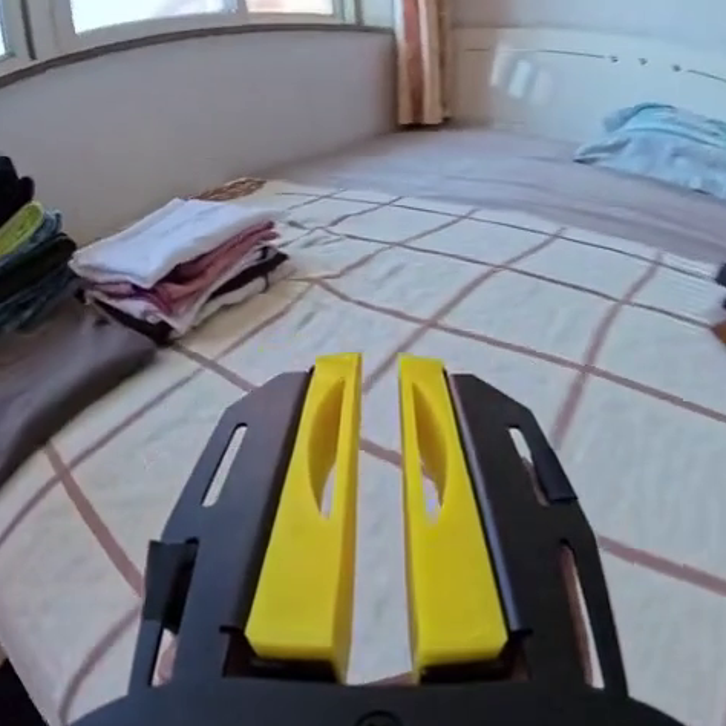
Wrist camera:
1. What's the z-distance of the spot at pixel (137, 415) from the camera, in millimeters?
401 millimeters
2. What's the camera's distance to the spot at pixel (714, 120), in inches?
43.8 inches
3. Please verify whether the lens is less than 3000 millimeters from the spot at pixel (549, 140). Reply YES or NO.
YES
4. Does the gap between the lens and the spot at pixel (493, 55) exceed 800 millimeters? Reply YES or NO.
YES
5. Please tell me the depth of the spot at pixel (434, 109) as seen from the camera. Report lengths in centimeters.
168.7 centimeters
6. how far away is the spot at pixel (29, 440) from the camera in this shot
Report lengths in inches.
14.6 inches
